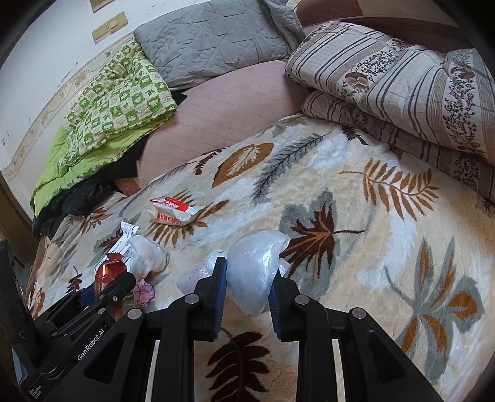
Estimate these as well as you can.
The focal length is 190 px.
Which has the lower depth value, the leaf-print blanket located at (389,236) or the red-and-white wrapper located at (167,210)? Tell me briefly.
The leaf-print blanket.
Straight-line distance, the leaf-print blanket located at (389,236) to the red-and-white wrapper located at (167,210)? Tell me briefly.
Looks like 30.2 cm.
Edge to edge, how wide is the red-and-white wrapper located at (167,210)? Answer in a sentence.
I'd put it at 4.2 cm.
